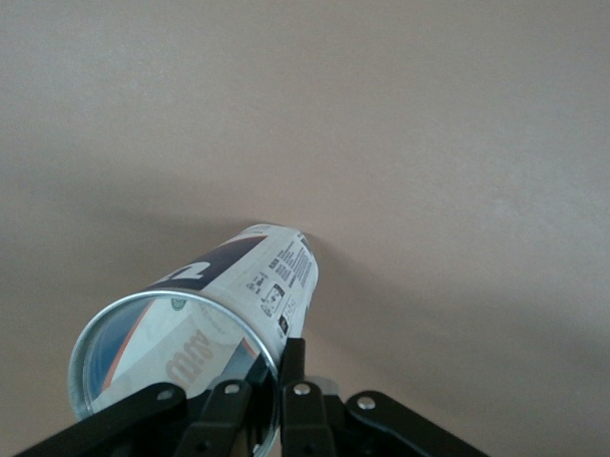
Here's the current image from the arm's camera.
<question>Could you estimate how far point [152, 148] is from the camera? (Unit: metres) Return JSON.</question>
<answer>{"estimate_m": 0.334}</answer>
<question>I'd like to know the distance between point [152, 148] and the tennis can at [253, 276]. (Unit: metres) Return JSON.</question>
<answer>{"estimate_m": 0.216}</answer>
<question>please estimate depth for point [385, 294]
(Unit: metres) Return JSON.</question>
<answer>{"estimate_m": 0.340}</answer>
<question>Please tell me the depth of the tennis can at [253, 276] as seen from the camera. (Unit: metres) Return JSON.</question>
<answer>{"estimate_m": 0.171}</answer>
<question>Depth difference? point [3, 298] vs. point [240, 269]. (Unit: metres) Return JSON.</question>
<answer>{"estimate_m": 0.181}</answer>
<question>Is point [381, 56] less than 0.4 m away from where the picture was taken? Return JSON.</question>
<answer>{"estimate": true}</answer>
